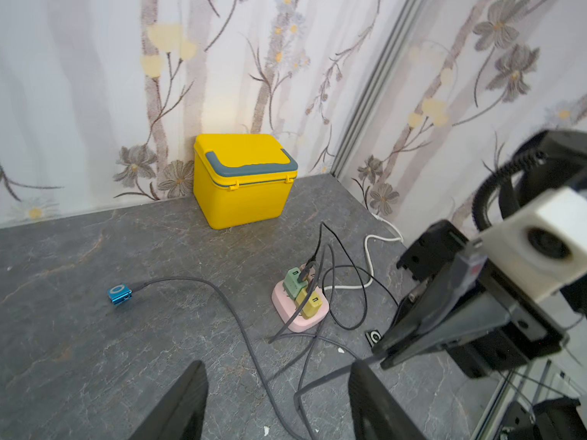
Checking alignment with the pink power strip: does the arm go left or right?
right
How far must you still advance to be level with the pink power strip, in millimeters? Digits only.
316
